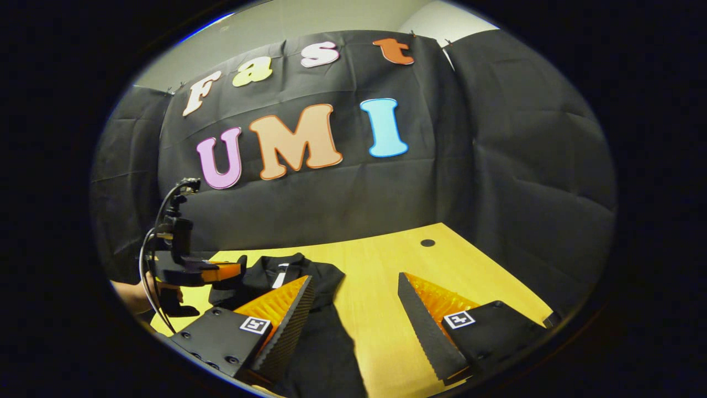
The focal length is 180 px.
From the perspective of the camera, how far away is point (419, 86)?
0.627m

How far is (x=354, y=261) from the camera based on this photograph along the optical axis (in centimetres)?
60.2

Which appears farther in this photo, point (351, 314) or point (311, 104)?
point (311, 104)

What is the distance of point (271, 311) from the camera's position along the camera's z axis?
0.090 meters

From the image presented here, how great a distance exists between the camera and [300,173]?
72.4 centimetres

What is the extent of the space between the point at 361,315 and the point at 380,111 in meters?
0.840

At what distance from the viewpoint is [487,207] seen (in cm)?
78.1

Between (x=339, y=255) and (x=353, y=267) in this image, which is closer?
(x=353, y=267)

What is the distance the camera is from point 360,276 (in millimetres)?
519

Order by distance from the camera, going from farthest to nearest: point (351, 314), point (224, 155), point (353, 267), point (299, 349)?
point (224, 155), point (353, 267), point (351, 314), point (299, 349)

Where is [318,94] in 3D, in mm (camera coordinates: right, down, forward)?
(-135, -607, 627)

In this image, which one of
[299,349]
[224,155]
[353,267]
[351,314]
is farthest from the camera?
[224,155]

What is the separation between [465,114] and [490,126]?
0.156 meters

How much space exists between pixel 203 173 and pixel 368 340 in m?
1.006

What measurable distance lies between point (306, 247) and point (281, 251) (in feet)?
0.390

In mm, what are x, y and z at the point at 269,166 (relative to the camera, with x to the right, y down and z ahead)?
(-343, -245, 703)

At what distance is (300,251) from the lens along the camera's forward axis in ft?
2.398

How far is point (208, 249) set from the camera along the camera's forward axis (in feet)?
2.497

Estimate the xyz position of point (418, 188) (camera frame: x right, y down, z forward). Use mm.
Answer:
(308, -141, 769)

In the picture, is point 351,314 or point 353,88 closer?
point 351,314

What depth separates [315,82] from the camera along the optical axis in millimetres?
605

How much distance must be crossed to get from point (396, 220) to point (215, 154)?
0.945 metres

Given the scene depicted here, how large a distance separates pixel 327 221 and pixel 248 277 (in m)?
0.422
